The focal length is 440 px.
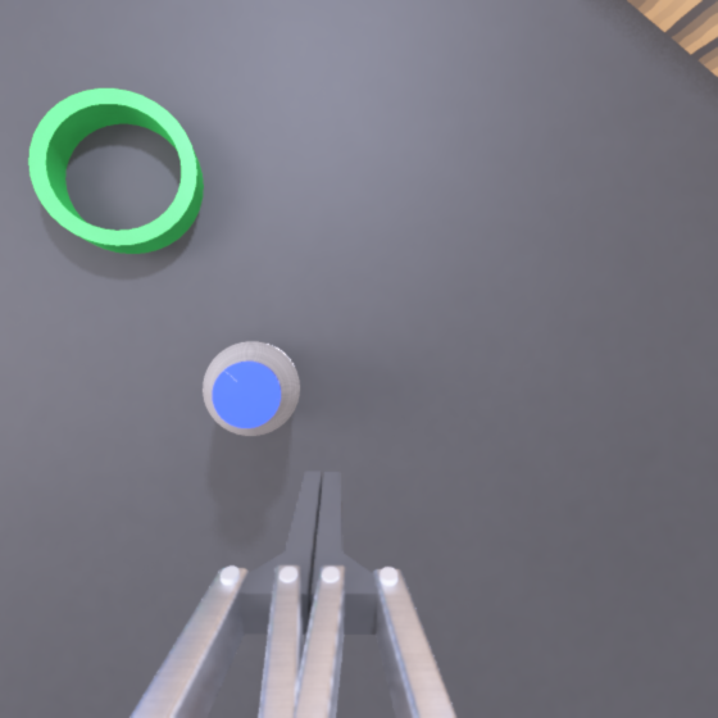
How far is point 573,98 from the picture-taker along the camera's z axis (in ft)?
1.118

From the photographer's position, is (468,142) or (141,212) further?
(468,142)

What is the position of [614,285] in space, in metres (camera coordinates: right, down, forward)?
(0.204, -0.059, 0.350)

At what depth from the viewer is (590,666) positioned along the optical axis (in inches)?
13.83

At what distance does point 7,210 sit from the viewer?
27.7cm

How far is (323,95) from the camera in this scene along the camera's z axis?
1.013 feet

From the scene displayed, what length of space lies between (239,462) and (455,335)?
18.0cm

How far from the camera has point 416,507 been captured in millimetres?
325

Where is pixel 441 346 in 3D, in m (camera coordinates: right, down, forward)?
(0.061, -0.009, 0.326)

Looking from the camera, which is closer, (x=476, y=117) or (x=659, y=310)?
(x=476, y=117)

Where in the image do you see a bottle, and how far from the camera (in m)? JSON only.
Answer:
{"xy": [251, 389], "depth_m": 0.197}

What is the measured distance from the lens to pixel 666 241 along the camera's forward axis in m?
0.357

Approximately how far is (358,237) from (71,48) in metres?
0.218

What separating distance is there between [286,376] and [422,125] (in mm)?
221

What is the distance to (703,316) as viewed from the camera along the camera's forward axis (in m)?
0.364

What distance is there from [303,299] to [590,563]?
0.306 meters

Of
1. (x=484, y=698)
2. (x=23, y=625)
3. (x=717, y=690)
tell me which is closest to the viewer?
(x=23, y=625)

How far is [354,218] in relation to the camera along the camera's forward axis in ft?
1.029
